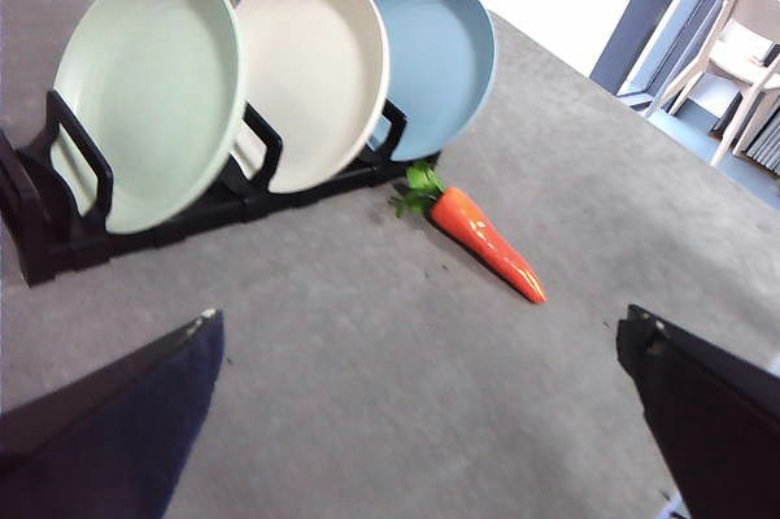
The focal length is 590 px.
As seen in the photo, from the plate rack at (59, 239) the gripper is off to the right.
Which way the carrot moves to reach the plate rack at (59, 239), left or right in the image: left.
